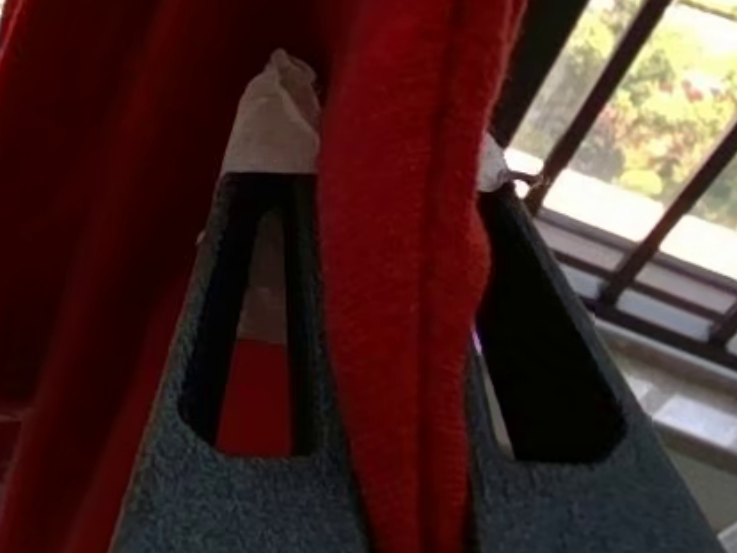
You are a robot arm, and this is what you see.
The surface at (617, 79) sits 1.10 metres from the camera.
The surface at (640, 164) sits 1.19 metres from the camera.
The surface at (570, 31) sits 1.05 metres from the camera.
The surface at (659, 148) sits 1.17 metres from the camera.
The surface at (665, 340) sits 1.31 metres from the camera.
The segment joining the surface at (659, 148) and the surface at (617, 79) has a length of 0.10 metres.
